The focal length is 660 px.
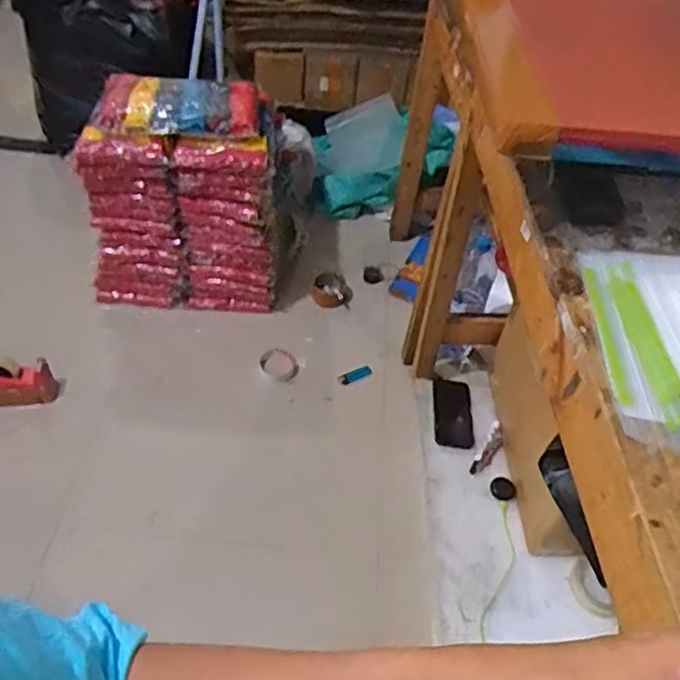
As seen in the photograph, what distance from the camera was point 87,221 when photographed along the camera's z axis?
55.59 inches

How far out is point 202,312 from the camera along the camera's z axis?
1568 mm

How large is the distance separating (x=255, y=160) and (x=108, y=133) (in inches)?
10.94

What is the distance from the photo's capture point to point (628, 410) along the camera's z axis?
54.6 centimetres

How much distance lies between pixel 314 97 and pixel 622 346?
148.0 cm

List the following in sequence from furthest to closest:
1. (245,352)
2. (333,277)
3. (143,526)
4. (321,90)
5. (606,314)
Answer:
(321,90) → (333,277) → (245,352) → (143,526) → (606,314)

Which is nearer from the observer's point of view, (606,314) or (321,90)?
(606,314)

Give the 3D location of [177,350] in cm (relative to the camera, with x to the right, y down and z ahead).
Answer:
(-38.0, 2.4, 154.7)

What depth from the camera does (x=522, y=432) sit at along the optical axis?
1.315m

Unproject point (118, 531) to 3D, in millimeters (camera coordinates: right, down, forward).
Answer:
(-390, 339, 1171)

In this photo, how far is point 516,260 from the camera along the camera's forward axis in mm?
815

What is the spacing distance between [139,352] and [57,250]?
29.4 cm

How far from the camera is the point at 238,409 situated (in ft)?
4.672

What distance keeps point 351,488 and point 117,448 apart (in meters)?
0.475

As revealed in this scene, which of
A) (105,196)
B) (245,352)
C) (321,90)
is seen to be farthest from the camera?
(321,90)

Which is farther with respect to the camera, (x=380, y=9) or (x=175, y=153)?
(x=380, y=9)

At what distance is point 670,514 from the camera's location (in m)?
0.485

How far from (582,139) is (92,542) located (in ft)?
3.303

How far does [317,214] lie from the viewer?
178.0cm

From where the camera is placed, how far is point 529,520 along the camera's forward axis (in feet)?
3.987

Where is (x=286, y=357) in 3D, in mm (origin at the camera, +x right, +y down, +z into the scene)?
(-119, 40, 1478)

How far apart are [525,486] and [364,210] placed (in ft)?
3.052
